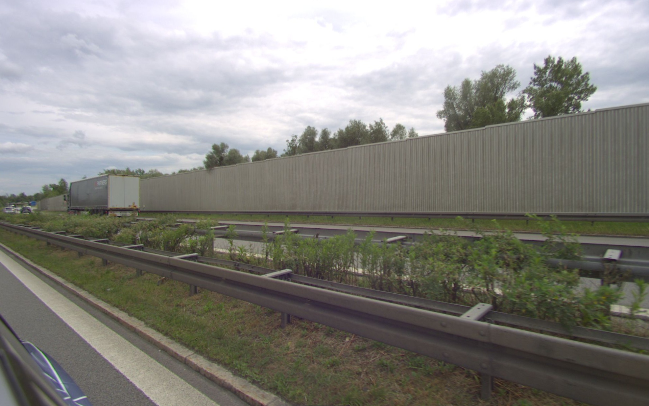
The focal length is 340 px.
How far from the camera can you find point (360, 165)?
800 inches

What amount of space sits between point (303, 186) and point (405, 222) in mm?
9082

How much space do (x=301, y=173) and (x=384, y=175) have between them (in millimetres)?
6690

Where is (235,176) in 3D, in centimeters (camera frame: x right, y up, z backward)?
(-722, 210, -2909)

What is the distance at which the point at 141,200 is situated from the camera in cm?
2883

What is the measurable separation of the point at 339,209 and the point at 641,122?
46.9 ft

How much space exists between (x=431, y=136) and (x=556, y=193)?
6007mm

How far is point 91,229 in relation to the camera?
9401 millimetres

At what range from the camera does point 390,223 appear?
16911 mm

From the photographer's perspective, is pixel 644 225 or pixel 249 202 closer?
pixel 644 225

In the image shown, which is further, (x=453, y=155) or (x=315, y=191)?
(x=315, y=191)

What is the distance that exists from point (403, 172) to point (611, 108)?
877cm

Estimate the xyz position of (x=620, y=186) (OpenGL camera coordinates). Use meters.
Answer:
(11.22, 0.54, -12.57)

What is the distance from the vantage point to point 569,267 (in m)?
2.54

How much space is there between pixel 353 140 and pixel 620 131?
4723 cm

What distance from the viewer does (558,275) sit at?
243 centimetres

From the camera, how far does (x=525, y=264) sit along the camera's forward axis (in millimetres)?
2774

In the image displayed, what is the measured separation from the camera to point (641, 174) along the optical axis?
1221cm

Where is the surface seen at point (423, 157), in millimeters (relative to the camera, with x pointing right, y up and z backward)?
(5427, 2271, -17629)

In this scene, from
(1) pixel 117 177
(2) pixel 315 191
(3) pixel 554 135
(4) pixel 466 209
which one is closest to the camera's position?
(3) pixel 554 135

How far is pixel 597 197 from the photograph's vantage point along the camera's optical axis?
13049mm

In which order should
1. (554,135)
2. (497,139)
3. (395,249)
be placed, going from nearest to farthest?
(395,249)
(554,135)
(497,139)

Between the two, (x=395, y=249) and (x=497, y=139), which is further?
(x=497, y=139)
